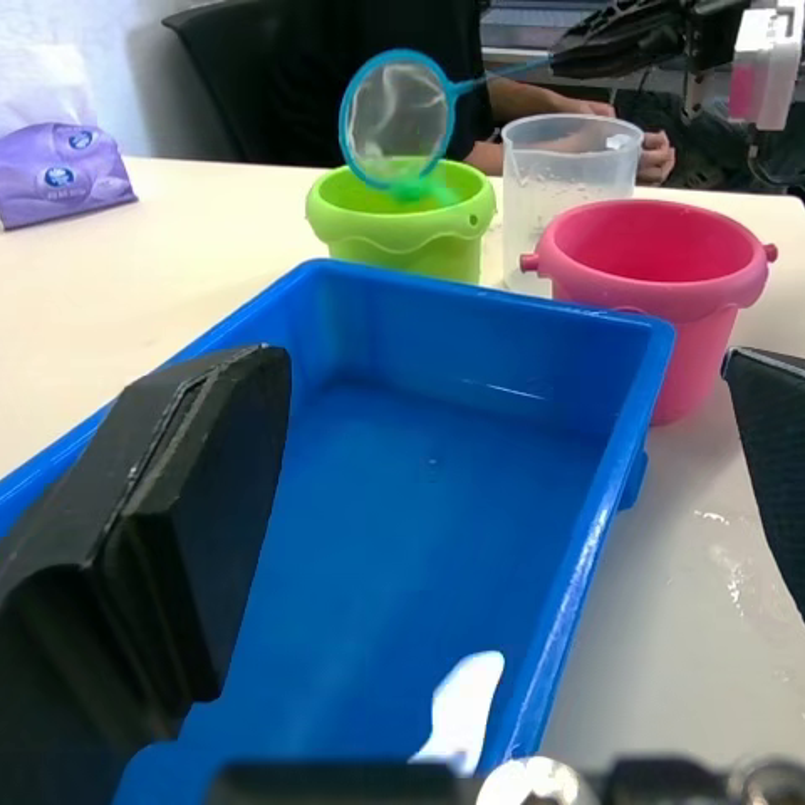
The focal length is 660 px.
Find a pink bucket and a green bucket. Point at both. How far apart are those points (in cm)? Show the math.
Pink bucket: pixel (680, 264), depth ≈ 36.4 cm
Green bucket: pixel (423, 235), depth ≈ 35.5 cm
Difference in the image plane ≈ 14.3 cm
Depth difference = 36.4 − 35.5 = 0.9 cm
Total distance = √(difference in the image plane² + depth difference²) = √(14.3² + 0.9²) = 14.3 cm
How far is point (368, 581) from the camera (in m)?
0.250
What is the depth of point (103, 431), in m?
0.065
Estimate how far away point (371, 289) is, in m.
0.331
